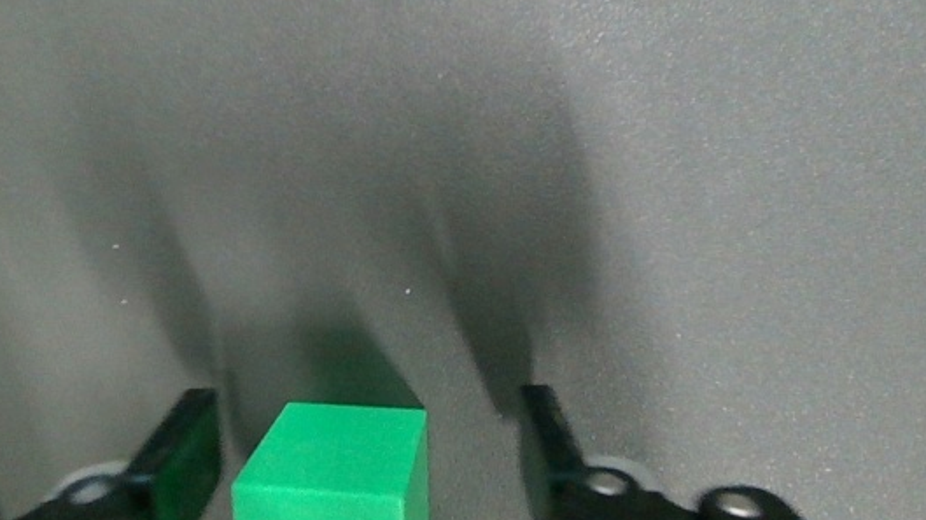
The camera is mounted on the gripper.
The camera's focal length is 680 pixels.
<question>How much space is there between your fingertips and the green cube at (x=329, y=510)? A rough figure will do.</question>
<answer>4 cm away.</answer>
